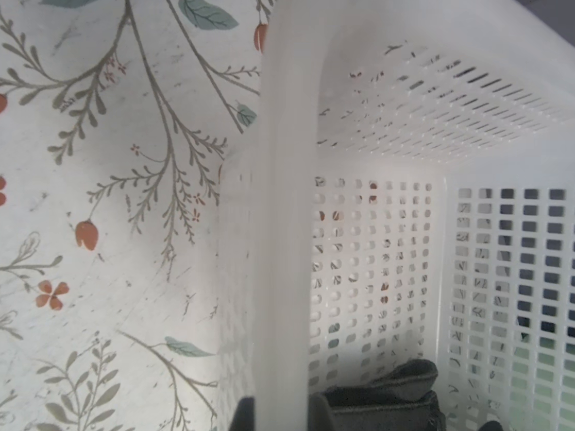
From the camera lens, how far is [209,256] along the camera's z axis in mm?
180

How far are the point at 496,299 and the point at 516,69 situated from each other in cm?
17.3

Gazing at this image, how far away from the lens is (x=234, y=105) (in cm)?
18.5

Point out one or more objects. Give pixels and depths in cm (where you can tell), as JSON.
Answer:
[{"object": "basket", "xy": [521, 283], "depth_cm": 24.2}, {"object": "pants", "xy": [388, 423]}]

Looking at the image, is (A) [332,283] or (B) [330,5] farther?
(A) [332,283]

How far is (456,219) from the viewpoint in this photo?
0.27 m

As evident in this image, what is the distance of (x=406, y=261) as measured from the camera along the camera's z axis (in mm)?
251

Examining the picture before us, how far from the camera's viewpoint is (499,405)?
252mm

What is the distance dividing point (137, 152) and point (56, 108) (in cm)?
3.5

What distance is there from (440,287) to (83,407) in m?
0.25

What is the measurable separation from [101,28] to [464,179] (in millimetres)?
244

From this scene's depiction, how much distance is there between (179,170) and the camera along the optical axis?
0.17 meters

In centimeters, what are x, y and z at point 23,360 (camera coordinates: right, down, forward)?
(-10.6, 5.4, 13.5)

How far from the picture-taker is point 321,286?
0.669 ft

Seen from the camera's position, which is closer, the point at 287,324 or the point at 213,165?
the point at 287,324

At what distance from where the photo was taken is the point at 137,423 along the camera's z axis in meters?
0.16

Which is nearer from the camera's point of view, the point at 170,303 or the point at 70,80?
the point at 70,80

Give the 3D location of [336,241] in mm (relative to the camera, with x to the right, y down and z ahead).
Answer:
(29, 15, 209)
